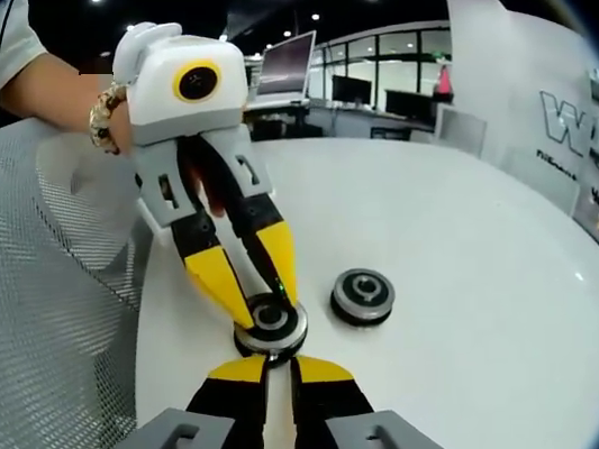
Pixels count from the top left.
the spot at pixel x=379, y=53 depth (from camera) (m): 3.243
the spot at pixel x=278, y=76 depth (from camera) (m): 0.711
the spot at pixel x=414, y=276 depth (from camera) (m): 0.185
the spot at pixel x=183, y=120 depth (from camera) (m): 0.107
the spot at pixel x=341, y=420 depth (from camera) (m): 0.050
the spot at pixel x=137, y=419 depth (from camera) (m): 0.071
